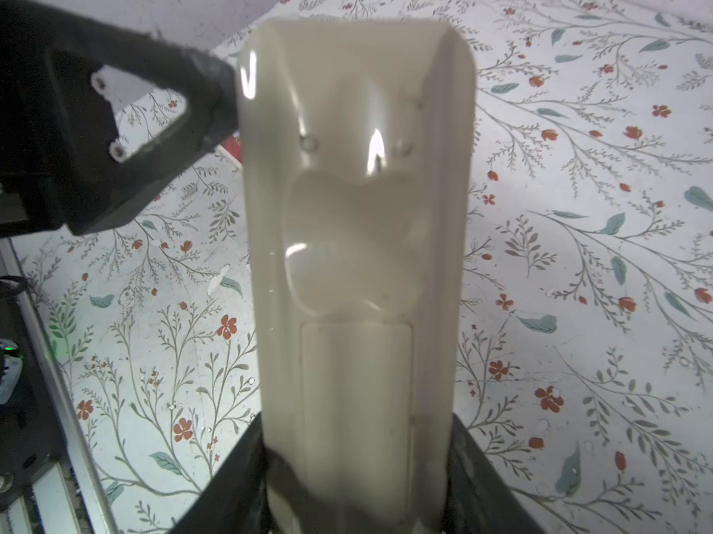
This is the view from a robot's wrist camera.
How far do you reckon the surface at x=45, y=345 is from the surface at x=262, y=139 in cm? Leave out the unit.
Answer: 35.9
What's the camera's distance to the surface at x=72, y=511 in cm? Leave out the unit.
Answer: 22.4
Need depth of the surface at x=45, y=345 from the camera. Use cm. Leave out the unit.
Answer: 27.7
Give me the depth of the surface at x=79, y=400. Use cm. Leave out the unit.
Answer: 25.6
